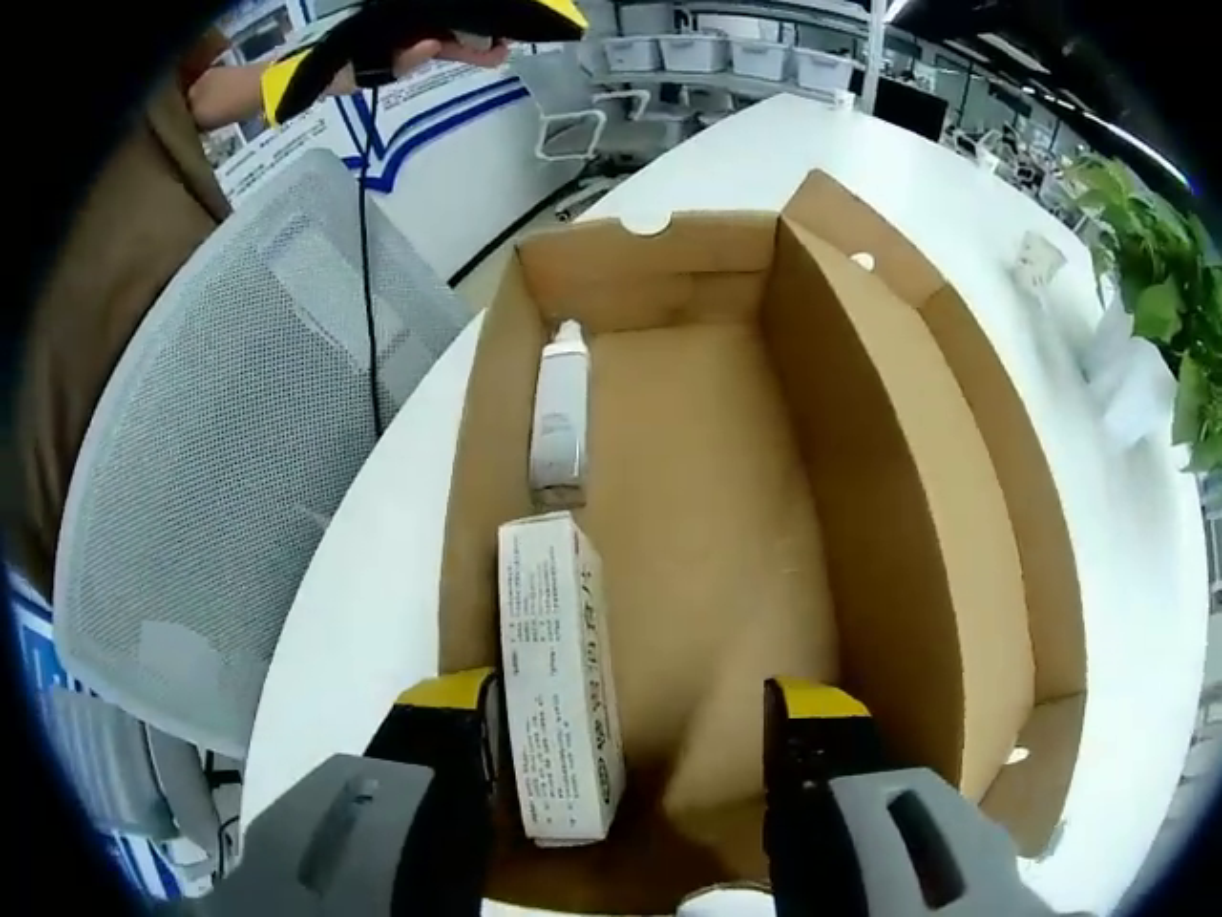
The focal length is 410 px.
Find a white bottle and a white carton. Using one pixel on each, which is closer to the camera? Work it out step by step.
White bottle: pixel (562, 390), depth ~ 20.7 cm
White carton: pixel (562, 715), depth ~ 9.5 cm
Depths: 9.5 < 20.7
Closer: white carton
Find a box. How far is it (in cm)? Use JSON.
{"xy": [821, 497], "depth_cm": 18.9}
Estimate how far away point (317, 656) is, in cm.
18.6
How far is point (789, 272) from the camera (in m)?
0.184
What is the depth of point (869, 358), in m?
0.130
